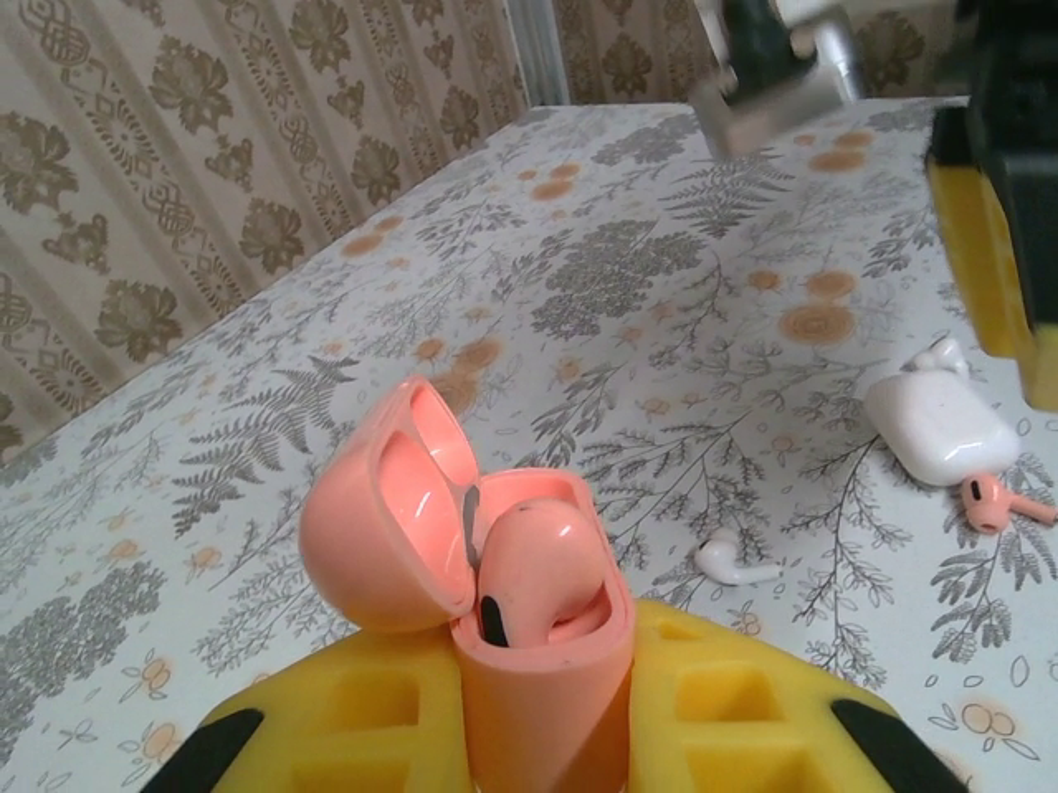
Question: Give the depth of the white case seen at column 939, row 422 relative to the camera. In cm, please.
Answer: roughly 26.5 centimeters

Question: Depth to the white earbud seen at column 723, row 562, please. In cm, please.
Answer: roughly 25.0 centimeters

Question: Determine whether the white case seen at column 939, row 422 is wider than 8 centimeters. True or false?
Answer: false

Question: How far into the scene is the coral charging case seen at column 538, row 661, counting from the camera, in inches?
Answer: roughly 2.6 inches

